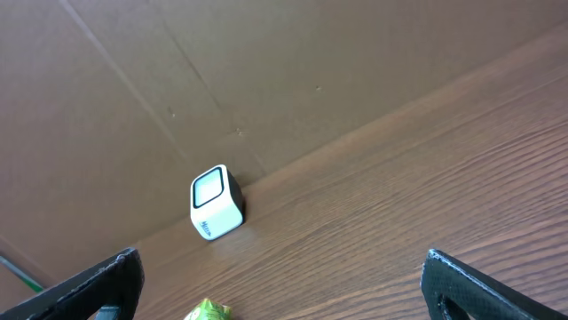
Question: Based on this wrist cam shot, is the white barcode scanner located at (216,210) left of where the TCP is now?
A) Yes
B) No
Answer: A

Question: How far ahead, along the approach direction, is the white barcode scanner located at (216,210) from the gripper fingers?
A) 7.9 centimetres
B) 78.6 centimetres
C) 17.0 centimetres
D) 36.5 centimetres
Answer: D

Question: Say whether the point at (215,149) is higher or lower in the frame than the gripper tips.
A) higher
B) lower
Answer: A

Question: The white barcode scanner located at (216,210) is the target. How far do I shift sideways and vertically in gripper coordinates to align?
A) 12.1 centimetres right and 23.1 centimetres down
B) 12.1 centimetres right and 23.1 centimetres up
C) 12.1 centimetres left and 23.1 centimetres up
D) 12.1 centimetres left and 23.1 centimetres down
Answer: D

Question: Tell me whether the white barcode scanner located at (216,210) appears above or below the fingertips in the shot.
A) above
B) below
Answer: A

